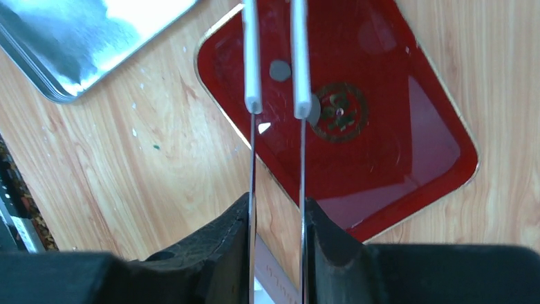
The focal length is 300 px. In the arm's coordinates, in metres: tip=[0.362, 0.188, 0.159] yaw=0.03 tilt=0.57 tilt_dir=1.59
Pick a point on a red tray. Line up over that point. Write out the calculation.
Red tray: pixel (391, 156)
Where the gripper would land: (285, 139)
Offset right in the image ≈ 0.103 m
Offset up in the image ≈ -0.017 m
Image right, in the arm's axes = (cos(yaw), sin(yaw)) = (cos(0.03), sin(0.03)) = (1.000, 0.030)
Image up, in the arm's axes = (-sin(yaw), cos(yaw)) = (-0.030, 1.000)
Move = offset right · image right + offset up · image up = 0.103 · (1.000, 0.030) + (-0.017) · (-0.030, 1.000) = (0.104, -0.014) m
New position = tip + move = (0.362, 0.188) + (0.104, -0.014) = (0.466, 0.174) m
Length of the move = √(0.104² + (-0.014)²) = 0.105 m
Lined up to begin with (within 0.02 m)? 0.105 ≥ 0.02, so no
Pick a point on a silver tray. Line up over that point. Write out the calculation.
Silver tray: pixel (68, 38)
Where the gripper would land: (285, 139)
Offset right in the image ≈ -0.193 m
Offset up in the image ≈ 0.094 m
Image right, in the arm's axes = (cos(yaw), sin(yaw)) = (cos(0.03), sin(0.03)) = (1.000, 0.030)
Image up, in the arm's axes = (-sin(yaw), cos(yaw)) = (-0.030, 1.000)
Move = offset right · image right + offset up · image up = -0.193 · (1.000, 0.030) + 0.094 · (-0.030, 1.000) = (-0.196, 0.088) m
New position = tip + move = (0.362, 0.188) + (-0.196, 0.088) = (0.166, 0.276) m
Length of the move = √((-0.196)² + 0.088²) = 0.215 m
Lined up to begin with (within 0.02 m)? 0.215 ≥ 0.02, so no
